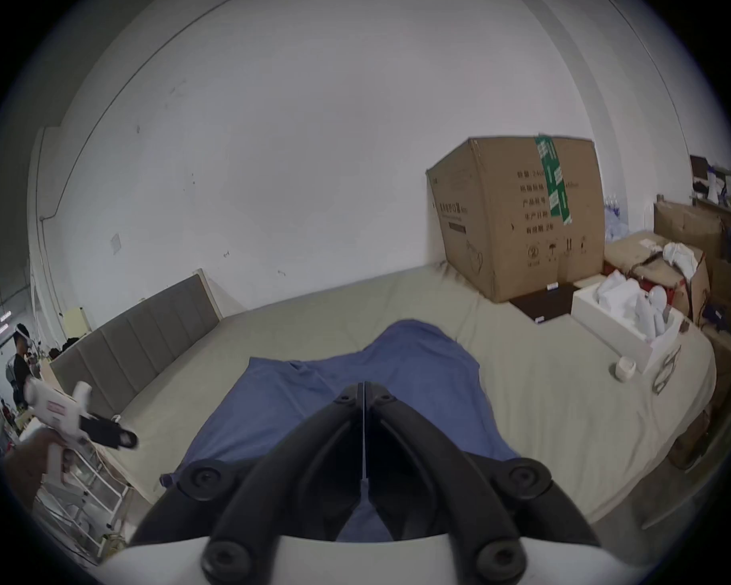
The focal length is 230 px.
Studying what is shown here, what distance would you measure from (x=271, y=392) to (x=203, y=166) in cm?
142.0

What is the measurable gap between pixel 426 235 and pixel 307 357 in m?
0.875

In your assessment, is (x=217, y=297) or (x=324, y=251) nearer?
(x=324, y=251)

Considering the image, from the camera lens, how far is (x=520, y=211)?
524 mm

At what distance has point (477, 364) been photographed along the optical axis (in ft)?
1.340

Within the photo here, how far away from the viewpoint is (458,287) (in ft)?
2.669

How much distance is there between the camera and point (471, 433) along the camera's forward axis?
0.282 m

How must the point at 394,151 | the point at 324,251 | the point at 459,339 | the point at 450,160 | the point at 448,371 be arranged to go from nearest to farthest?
the point at 448,371, the point at 459,339, the point at 450,160, the point at 394,151, the point at 324,251

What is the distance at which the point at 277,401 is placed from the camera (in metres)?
0.462

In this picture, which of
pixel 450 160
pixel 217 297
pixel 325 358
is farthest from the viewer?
pixel 217 297

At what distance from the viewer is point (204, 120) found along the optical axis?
92.9cm

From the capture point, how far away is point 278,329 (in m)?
0.904

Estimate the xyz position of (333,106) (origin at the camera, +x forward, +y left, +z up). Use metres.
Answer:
(0.934, 0.164, 0.985)

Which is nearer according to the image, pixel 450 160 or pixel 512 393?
pixel 512 393

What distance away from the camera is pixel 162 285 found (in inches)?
53.12

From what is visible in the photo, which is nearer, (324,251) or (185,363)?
(185,363)

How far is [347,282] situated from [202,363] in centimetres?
85.4

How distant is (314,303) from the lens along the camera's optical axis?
109.5 cm

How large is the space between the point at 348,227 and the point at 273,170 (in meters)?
0.538

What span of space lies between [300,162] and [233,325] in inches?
38.67

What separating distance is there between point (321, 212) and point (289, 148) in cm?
41.1

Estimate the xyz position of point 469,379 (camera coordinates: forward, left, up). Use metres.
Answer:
(0.382, -0.197, -0.164)

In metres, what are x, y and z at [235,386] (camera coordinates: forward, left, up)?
(0.564, 0.385, -0.280)
